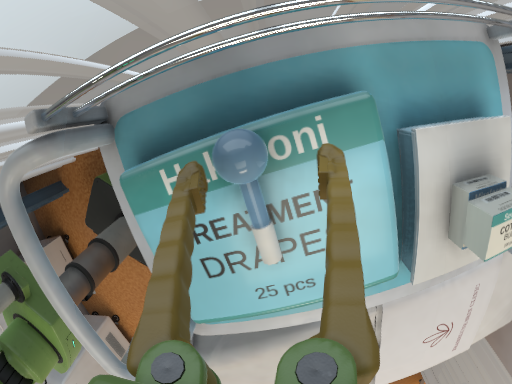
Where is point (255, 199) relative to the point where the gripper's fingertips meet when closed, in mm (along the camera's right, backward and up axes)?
(-4, -49, -23)

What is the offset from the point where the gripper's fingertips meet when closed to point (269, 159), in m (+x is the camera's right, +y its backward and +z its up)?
(0.010, -0.065, 0.015)

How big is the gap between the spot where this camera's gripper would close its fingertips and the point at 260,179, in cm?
7.1

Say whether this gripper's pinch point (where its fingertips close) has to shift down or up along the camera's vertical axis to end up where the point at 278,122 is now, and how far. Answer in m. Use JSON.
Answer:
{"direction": "up", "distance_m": 0.049}

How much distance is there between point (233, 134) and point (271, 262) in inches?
5.31

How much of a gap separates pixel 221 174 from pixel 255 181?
3.2cm

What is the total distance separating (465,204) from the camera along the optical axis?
0.680ft

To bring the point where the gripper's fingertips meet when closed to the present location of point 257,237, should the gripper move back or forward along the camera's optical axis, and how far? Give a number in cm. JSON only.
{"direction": "forward", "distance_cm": 6.5}

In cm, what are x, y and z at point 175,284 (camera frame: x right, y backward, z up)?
(-2.7, -7.7, -3.1)

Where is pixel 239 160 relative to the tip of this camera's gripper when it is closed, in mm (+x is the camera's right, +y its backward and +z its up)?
(-16, -16, 8)

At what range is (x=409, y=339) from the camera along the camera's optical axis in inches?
25.68

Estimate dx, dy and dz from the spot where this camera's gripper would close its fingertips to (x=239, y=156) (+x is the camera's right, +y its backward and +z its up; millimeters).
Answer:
(-16, -16, 11)

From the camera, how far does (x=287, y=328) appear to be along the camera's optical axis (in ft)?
2.075

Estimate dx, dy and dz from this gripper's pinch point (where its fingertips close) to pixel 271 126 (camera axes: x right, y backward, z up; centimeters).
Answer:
(1.1, -5.5, 4.6)

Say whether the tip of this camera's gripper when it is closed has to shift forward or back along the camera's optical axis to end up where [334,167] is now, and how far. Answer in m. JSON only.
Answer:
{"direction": "back", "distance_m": 0.038}

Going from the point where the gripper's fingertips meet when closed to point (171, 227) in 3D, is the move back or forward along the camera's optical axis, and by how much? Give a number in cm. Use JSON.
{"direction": "back", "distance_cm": 6.5}

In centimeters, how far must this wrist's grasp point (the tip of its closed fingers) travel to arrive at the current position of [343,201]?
8.0

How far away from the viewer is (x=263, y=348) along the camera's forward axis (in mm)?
600

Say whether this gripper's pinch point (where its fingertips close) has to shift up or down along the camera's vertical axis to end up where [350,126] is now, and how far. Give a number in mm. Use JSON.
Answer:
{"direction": "up", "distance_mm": 47}
